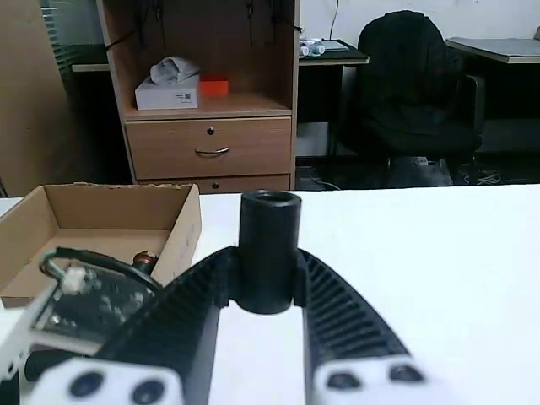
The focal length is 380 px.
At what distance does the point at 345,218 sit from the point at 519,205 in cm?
20.2

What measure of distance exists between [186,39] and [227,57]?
5.57 inches

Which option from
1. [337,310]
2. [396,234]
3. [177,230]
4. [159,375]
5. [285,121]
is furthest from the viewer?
[285,121]

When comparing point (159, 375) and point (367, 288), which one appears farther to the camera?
point (367, 288)

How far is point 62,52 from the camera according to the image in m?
1.477

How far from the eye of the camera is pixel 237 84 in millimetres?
1340

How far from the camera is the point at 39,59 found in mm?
1296

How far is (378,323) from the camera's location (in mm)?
93

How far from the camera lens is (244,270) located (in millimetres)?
123

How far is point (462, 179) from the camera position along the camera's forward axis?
1.898m

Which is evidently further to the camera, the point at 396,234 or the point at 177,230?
the point at 396,234

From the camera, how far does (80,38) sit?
65.92 inches

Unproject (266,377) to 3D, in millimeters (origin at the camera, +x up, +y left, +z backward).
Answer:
(-111, 7, -243)

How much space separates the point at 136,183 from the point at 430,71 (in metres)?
1.355

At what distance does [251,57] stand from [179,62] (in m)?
0.247

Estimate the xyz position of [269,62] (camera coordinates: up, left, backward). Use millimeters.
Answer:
(481, 27, -1302)

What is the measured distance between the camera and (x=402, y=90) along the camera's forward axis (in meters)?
1.731

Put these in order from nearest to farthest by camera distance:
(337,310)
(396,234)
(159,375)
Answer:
(159,375) → (337,310) → (396,234)

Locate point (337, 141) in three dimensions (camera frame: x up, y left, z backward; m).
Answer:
(0.310, -0.305, -1.920)

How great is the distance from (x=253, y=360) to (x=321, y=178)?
1.790m

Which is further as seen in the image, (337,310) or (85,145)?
(85,145)

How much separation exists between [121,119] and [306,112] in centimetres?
95.4

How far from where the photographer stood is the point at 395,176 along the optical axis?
201.5 cm
